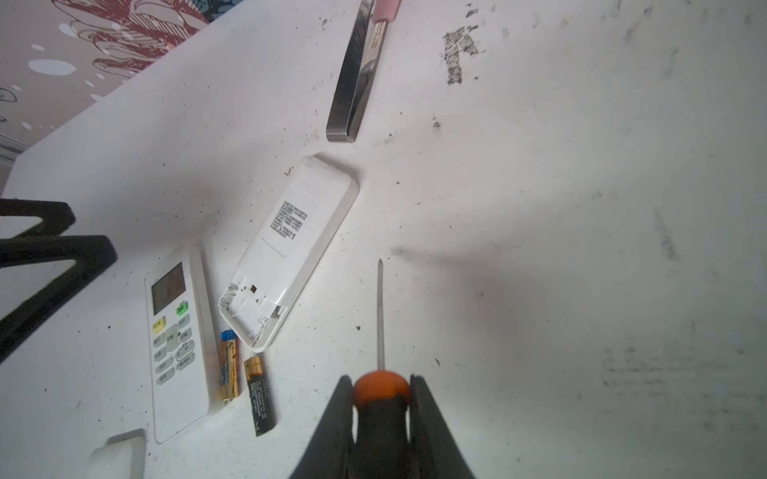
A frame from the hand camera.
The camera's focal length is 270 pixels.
If the screwdriver @ (382, 390) and the thin shaft @ (379, 268) were slid sideways until both sat on one line of sight from the camera, which would block the view of the other, the thin shaft @ (379, 268) or the screwdriver @ (382, 390)?
(A) the thin shaft
(B) the screwdriver
(B)
Considering only the screwdriver @ (382, 390) and the thin shaft @ (379, 268), is the screwdriver @ (382, 390) in the background or the foreground?
(A) the background
(B) the foreground
(B)
